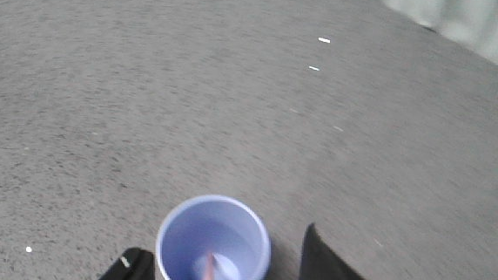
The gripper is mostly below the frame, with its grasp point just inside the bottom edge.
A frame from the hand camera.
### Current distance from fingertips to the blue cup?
~240 mm

